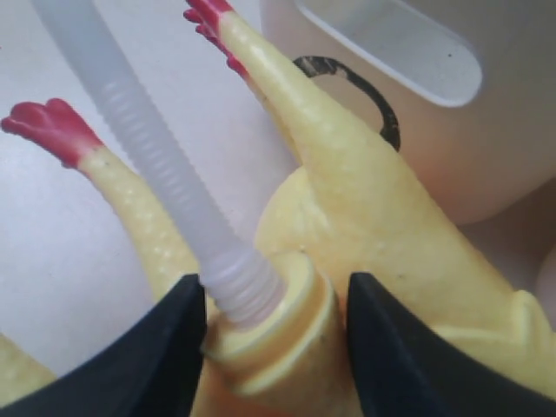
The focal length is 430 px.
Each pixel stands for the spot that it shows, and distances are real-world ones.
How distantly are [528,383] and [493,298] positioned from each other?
0.025 m

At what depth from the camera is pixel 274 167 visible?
0.781 ft

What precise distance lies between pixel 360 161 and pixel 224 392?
0.076m

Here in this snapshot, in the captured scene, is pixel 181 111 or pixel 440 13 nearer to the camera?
pixel 440 13

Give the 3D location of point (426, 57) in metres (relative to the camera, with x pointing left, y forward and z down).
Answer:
(-0.097, 0.277, -0.086)

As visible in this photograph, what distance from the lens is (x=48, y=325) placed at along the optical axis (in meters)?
0.198

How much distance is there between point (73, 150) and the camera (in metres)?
0.152

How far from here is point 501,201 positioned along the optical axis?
19.0cm

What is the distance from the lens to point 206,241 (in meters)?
0.102

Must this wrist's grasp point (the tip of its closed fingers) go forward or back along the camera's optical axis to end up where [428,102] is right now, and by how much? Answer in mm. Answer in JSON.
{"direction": "forward", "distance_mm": 26}

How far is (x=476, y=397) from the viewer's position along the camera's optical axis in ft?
0.204

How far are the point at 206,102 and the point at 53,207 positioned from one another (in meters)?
0.102

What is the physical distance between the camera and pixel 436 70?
272 mm

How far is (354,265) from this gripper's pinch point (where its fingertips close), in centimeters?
2.8

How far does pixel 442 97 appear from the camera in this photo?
5.68 inches

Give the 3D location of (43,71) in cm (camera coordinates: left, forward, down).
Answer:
(14.4, 26.6, -7.3)

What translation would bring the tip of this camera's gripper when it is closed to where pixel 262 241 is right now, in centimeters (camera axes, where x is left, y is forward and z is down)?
(0.5, 3.7, -1.3)

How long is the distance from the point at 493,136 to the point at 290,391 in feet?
0.343

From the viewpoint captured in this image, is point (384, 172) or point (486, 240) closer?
point (384, 172)

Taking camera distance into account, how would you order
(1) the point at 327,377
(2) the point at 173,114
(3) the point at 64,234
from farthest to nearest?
(2) the point at 173,114 > (3) the point at 64,234 > (1) the point at 327,377

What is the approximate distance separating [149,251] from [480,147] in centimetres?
12.0

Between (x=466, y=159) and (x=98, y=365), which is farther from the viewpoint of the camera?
(x=466, y=159)

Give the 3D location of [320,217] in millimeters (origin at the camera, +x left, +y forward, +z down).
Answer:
(-14, 139, 9)

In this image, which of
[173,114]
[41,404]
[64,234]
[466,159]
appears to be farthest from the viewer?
[173,114]

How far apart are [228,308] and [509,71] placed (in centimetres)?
9.8

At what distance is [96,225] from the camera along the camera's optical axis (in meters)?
0.221

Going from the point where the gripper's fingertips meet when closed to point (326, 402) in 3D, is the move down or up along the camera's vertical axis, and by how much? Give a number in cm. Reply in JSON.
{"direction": "down", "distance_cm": 1.8}
